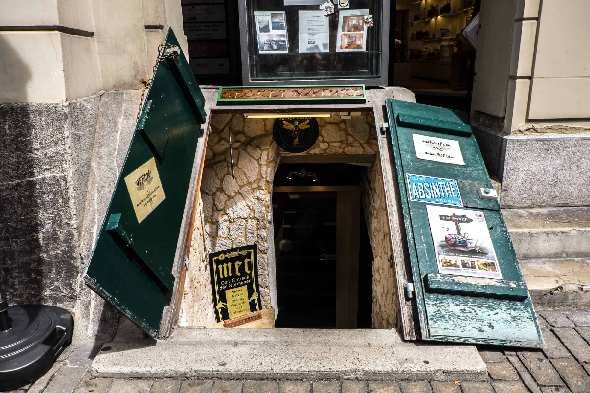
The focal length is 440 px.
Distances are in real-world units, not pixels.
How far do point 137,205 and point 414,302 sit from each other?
6.65 ft

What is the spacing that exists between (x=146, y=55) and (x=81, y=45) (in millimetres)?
638

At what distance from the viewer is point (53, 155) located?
3.34m

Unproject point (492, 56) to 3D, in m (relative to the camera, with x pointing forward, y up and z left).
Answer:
(4.75, 1.50, -2.12)

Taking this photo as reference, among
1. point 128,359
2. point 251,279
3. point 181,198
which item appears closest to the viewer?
point 128,359

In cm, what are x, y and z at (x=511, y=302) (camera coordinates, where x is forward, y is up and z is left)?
(320, -77, -157)

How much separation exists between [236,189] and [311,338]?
114 inches

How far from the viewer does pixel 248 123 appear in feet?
17.8

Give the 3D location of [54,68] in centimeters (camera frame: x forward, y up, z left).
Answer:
(339, 98, 185)

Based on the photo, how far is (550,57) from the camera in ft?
13.9

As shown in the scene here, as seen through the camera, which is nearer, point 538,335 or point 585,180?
point 538,335

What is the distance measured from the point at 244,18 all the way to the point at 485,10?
2.64 meters

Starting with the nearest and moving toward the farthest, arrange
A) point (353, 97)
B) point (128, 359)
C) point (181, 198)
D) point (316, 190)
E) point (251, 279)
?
point (128, 359)
point (181, 198)
point (353, 97)
point (251, 279)
point (316, 190)

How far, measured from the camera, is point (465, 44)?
25.5ft

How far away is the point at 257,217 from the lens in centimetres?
574

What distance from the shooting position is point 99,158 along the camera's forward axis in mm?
3703

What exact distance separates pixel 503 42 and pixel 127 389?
180 inches

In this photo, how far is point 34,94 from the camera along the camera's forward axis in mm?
3365

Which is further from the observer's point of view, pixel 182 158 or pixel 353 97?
pixel 353 97

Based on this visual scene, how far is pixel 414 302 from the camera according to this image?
3.18 m

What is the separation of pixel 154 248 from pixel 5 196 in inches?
48.3

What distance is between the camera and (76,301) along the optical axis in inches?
131
